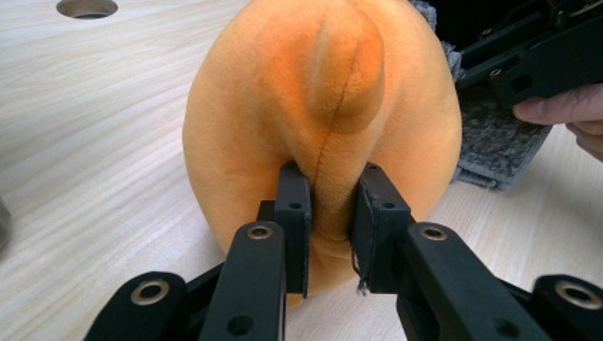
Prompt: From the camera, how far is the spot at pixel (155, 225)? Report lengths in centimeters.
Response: 16.1 cm.

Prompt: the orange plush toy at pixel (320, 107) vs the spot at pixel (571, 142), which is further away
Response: The spot at pixel (571, 142).

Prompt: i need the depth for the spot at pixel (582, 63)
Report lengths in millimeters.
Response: 141 mm.

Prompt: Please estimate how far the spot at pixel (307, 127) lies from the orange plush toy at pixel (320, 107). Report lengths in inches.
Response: 0.3 in.

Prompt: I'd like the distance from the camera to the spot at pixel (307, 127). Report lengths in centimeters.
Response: 8.7 cm.

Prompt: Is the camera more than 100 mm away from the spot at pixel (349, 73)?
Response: No.

